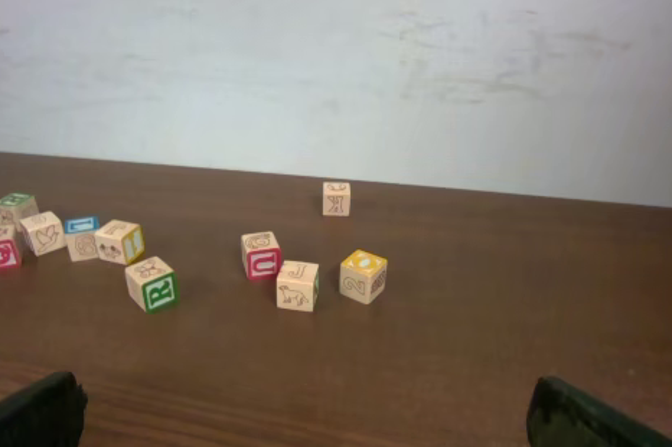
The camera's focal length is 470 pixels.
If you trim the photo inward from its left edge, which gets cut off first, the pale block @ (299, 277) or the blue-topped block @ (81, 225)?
The blue-topped block.

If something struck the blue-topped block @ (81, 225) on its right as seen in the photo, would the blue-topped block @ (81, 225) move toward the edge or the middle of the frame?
The edge.

